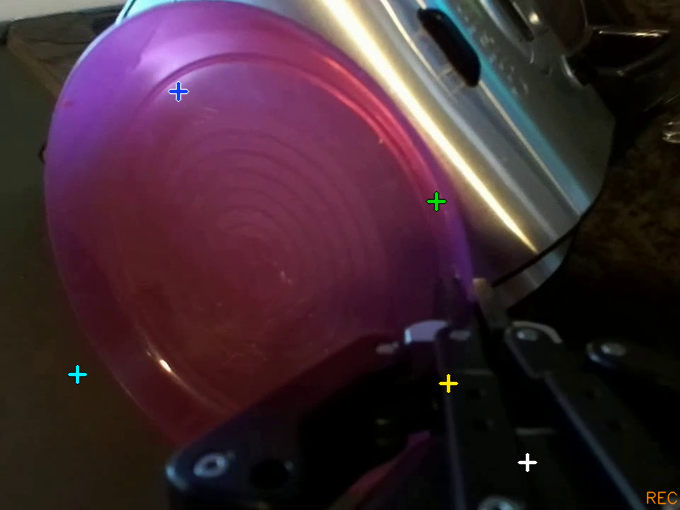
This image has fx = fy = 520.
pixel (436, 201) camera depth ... 16.1 cm
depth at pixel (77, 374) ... 25.4 cm
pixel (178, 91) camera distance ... 18.5 cm
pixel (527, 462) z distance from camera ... 8.5 cm
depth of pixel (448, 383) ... 9.9 cm
